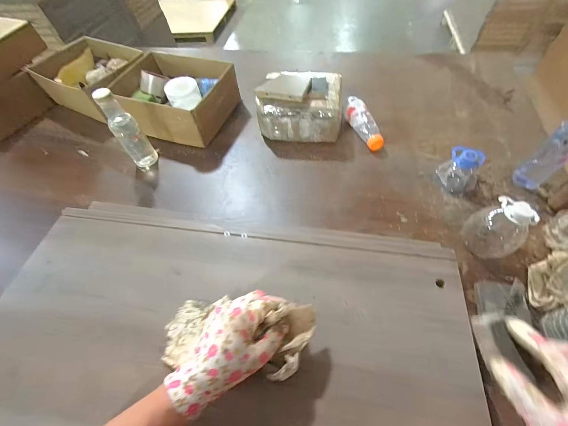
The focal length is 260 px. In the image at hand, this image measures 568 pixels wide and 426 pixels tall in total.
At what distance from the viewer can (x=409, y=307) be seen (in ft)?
1.21

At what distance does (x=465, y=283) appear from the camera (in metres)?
0.50

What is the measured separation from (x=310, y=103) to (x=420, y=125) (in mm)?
327

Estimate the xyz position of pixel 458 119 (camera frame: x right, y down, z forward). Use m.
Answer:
(0.486, -0.260, 0.724)

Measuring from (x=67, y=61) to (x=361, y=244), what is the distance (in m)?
0.98

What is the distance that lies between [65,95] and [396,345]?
106.7cm

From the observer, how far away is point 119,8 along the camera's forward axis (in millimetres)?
1530

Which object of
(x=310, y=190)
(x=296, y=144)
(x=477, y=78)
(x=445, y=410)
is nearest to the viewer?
(x=445, y=410)

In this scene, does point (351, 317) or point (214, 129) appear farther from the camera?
point (214, 129)

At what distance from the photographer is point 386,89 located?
817 millimetres

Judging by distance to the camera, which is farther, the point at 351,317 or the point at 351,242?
the point at 351,242

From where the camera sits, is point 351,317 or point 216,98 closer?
point 351,317

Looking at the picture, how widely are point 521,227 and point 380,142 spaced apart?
1.136 feet

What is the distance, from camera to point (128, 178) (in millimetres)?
693

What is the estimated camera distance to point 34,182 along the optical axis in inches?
32.37

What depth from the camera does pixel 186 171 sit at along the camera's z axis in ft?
2.24

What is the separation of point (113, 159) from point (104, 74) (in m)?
0.27

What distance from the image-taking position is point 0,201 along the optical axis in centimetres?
81.7

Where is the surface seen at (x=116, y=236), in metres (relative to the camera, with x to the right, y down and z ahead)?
(-0.282, 0.040, 0.435)

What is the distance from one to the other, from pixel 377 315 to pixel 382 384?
0.08 m

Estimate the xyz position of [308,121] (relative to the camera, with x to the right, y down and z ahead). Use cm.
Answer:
(6.2, -23.4, 66.4)

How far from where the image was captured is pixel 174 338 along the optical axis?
35.0cm

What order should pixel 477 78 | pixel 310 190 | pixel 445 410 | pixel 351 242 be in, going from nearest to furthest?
pixel 445 410
pixel 351 242
pixel 310 190
pixel 477 78
